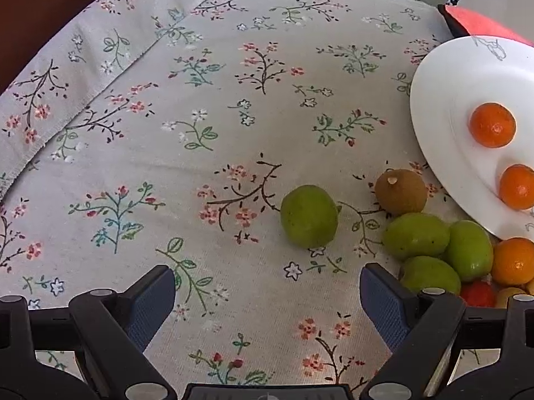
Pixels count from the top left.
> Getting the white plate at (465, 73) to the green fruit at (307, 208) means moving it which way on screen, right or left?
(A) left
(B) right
A
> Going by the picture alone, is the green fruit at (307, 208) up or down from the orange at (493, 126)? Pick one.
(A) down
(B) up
A
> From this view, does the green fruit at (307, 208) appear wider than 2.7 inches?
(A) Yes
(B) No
B
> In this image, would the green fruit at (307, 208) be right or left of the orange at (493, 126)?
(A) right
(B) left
B
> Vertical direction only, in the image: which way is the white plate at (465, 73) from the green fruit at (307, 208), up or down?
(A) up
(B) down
A
